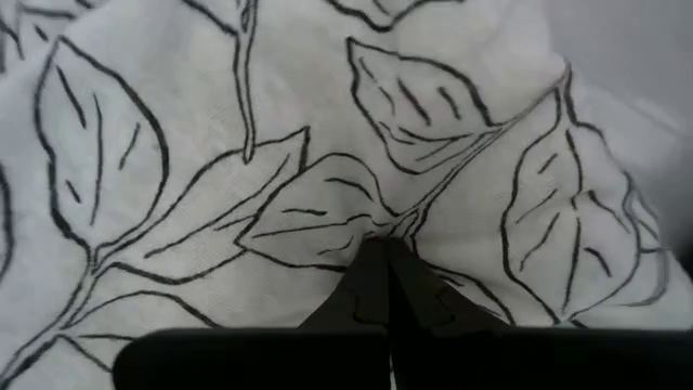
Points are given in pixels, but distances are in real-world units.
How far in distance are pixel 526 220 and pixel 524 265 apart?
0.01 metres

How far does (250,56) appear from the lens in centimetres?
9.4

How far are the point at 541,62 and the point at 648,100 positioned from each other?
1.43 inches

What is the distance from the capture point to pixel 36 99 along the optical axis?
0.305ft

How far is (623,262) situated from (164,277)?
0.474 ft

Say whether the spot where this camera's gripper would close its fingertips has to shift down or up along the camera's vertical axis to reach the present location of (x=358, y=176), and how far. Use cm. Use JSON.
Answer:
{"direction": "up", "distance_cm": 2.5}

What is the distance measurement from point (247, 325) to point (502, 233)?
0.09 m

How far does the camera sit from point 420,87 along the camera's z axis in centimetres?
9.8

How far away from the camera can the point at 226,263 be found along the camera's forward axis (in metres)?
0.11

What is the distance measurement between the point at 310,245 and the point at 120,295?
2.36 inches

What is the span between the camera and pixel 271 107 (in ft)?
0.32

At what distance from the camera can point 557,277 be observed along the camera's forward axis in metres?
0.11

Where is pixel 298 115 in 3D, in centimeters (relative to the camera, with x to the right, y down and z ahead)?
(-1.4, -2.3, 9.9)

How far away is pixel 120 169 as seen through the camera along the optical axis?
0.10 metres

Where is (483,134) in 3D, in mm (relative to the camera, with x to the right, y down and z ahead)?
(39, -18, 101)

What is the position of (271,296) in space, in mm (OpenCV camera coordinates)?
(-24, 31, 109)

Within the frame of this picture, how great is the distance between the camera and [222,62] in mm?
94

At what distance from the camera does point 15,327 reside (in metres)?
0.10

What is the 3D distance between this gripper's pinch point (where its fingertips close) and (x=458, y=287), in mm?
26

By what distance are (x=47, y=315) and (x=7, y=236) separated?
2.6 cm

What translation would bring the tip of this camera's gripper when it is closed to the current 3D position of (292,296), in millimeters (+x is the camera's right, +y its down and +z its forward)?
(-28, 13, 0)

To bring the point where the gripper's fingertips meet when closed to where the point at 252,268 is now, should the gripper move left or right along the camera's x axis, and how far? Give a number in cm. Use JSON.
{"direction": "left", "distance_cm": 4.0}
